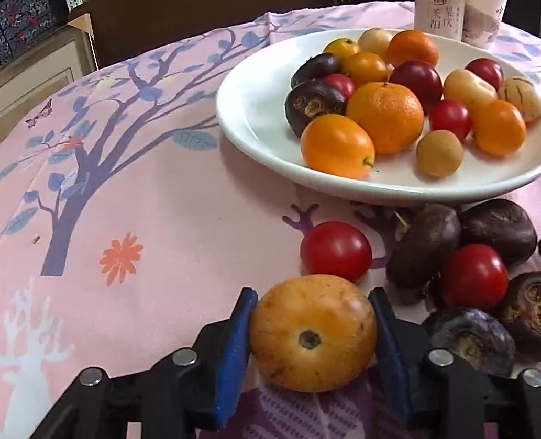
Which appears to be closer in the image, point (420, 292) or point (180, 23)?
point (420, 292)

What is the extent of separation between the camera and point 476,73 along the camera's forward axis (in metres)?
0.194

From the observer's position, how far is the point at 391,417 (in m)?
0.101

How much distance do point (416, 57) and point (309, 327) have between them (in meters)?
0.245

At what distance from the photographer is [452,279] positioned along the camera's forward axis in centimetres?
11.1

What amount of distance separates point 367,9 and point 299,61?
28.9 cm

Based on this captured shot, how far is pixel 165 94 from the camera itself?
323 millimetres

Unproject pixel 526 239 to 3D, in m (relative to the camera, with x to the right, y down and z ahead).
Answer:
(0.112, 0.009, 0.110)

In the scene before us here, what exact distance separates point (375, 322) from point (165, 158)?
19.3cm

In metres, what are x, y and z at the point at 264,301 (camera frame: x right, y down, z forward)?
(-0.002, 0.028, 0.108)

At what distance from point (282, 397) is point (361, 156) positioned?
11.6 cm

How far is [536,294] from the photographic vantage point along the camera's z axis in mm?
98

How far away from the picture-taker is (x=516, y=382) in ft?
0.190

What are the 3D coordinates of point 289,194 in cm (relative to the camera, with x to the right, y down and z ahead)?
(1.1, -1.5, 18.6)

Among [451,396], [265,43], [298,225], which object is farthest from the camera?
[265,43]

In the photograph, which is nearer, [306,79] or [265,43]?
[306,79]

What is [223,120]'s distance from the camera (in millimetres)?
187

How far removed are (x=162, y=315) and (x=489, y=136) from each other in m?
0.212

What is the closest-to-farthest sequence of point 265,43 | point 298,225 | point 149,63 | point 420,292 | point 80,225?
point 420,292 → point 298,225 → point 80,225 → point 265,43 → point 149,63

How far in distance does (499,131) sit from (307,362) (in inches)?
6.82

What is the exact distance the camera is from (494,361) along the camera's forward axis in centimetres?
8.3

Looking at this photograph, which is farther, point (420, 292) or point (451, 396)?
point (420, 292)

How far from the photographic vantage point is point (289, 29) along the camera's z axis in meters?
0.402
